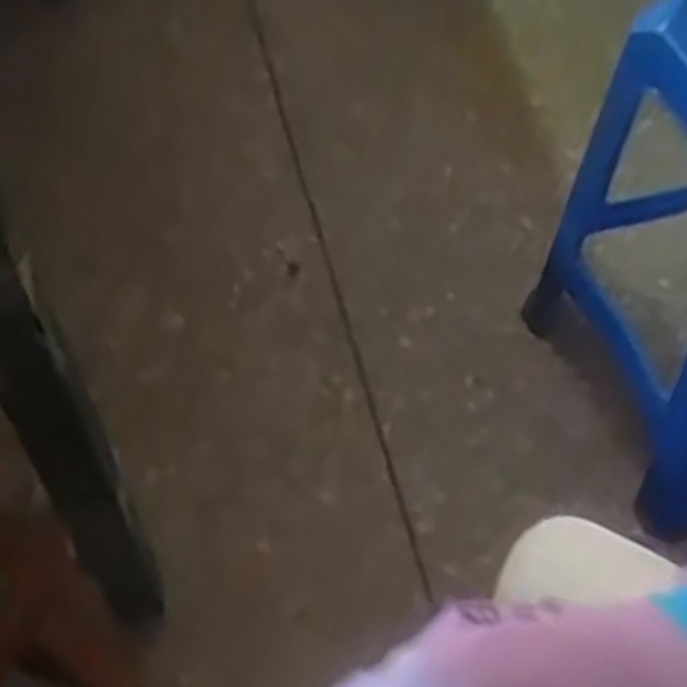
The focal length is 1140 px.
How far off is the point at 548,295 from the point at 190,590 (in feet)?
1.867

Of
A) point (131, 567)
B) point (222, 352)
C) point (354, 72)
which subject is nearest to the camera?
point (131, 567)

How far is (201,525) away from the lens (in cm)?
116.3

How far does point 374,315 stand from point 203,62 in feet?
1.617

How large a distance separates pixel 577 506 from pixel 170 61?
0.868 m

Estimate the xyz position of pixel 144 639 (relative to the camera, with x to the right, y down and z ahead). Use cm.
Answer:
(-18.9, 28.2, 107.9)

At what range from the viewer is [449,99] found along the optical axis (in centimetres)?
150.6

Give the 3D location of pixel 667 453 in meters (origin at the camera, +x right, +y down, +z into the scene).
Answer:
(0.321, 0.108, 1.106)

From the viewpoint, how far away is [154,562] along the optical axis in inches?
43.45

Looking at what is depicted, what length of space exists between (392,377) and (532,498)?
0.231m

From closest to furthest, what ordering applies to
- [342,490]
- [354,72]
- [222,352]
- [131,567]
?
[131,567] < [342,490] < [222,352] < [354,72]

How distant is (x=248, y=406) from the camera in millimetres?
1268

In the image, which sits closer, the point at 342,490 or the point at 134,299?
the point at 342,490

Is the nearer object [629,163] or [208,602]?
[208,602]

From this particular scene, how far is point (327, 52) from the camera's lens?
1.557 metres

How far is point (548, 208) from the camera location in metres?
1.596

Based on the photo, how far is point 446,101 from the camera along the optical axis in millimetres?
1512

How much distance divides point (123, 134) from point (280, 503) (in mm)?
522

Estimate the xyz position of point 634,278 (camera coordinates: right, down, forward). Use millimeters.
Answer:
(347, -77, 1354)

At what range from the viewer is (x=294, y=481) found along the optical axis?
1.207 metres

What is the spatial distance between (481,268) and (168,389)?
0.392 m

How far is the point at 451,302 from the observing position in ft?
4.426

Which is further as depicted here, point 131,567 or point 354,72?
point 354,72
